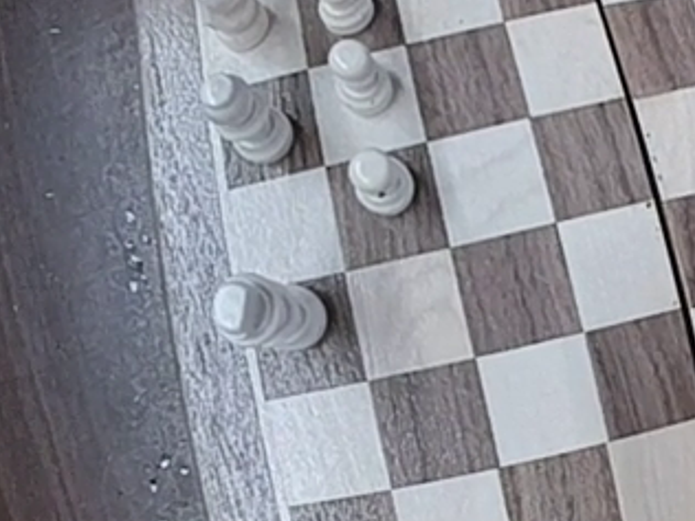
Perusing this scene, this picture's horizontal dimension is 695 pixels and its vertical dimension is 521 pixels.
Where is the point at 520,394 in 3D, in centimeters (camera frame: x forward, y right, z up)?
(19.3, 4.5, -3.6)

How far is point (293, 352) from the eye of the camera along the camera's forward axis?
207mm

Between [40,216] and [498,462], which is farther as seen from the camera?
[40,216]

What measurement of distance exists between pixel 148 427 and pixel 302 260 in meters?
0.082

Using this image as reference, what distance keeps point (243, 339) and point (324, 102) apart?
8.4cm

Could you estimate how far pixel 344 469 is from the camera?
0.200 meters

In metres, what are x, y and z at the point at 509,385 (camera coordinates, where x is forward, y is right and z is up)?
(0.194, 0.042, -0.033)

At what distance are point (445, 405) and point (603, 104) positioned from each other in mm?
94

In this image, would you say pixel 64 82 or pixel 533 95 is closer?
pixel 533 95

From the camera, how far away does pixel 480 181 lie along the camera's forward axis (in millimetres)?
202

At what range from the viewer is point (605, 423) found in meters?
0.187

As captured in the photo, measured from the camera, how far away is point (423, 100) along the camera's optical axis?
0.208 m

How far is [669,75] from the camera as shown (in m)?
0.195

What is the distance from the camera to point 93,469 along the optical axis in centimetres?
24.0

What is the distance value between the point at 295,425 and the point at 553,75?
0.122m

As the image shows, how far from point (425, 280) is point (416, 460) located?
4.9 centimetres

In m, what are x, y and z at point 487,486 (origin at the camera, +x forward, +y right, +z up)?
(0.192, 0.036, -0.061)

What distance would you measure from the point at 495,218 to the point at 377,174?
0.039m

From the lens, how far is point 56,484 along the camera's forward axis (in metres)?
0.243

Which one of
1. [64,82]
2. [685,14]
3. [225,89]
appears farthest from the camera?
[64,82]

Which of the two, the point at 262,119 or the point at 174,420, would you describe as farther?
the point at 174,420

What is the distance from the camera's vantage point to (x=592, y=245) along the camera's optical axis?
0.635 feet

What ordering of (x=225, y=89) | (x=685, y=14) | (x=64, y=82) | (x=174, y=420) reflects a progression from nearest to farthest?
(x=225, y=89) → (x=685, y=14) → (x=174, y=420) → (x=64, y=82)
